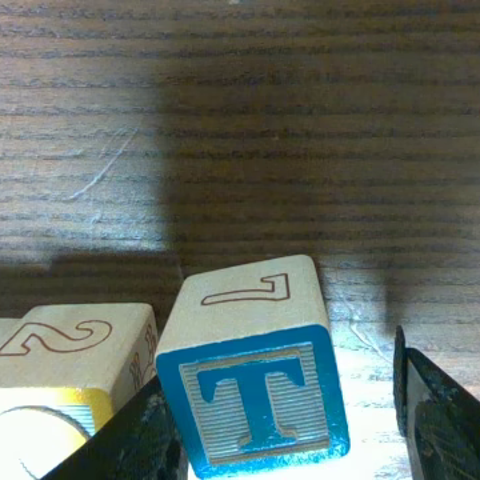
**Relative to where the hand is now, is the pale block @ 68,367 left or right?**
The answer is left.

